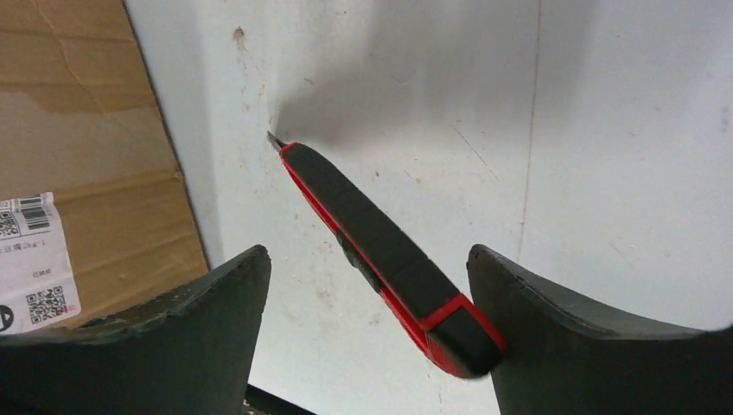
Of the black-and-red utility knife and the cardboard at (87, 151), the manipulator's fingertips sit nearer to the black-and-red utility knife.
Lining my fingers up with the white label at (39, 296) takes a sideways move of 178 millimetres left.
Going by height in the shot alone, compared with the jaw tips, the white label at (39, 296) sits lower.
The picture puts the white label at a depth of 198 millimetres.
